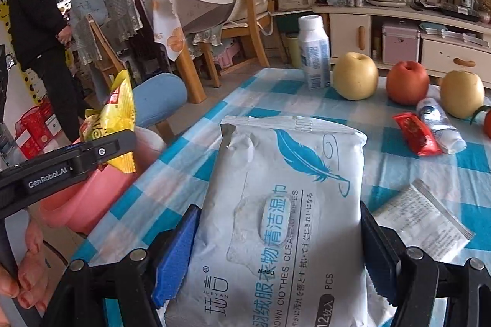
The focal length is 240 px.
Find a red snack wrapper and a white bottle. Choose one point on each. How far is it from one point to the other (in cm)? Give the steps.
Red snack wrapper: at (417, 134), depth ≈ 25.9 cm
White bottle: at (312, 35), depth ≈ 35.8 cm
Gap across the image ≈ 20.6 cm
Depth gap = 35.8 − 25.9 = 9.9 cm
Straight-line distance = √(gap across the image² + depth gap²) = √(20.6² + 9.9²) = 22.9 cm
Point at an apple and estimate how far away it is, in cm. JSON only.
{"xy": [355, 72], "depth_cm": 33.6}
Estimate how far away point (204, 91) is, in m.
1.60
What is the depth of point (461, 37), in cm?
91.3
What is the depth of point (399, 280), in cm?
6.3
